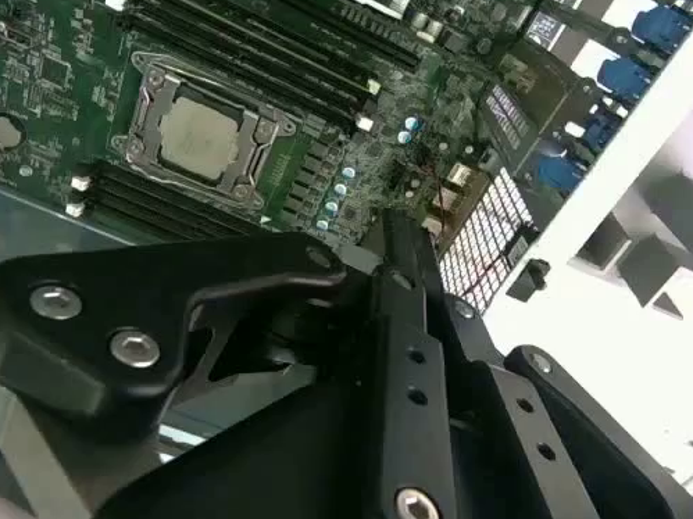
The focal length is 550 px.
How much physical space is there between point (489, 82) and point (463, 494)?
0.935ft

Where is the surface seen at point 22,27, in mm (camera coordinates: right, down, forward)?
(-186, -134, 320)

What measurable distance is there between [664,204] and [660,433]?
24.4cm

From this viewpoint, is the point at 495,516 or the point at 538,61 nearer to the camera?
the point at 495,516

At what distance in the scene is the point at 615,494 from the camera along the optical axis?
0.096 meters

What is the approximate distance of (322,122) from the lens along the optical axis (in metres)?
0.336

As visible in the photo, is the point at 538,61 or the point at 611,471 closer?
the point at 611,471

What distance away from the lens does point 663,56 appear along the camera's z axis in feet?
0.600

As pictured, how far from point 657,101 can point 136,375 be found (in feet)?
0.578

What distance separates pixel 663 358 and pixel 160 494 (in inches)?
18.72

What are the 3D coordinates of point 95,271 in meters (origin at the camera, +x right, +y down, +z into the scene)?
(-0.038, 0.002, 0.084)

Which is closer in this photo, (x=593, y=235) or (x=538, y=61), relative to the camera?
(x=538, y=61)

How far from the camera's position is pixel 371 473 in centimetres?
6.8

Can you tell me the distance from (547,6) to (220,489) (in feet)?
0.959

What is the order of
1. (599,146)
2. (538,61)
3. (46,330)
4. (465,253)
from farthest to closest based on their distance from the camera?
(465,253) → (538,61) → (599,146) → (46,330)

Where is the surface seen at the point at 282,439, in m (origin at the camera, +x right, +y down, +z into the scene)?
(-0.009, 0.025, 0.076)

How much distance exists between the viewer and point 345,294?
0.119 metres

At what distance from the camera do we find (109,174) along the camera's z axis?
0.361m

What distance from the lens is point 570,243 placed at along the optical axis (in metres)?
0.202

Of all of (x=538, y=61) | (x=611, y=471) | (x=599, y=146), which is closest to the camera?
(x=611, y=471)

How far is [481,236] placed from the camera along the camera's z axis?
0.290 m

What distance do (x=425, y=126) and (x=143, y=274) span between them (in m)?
0.273

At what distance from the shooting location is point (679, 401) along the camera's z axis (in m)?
0.464
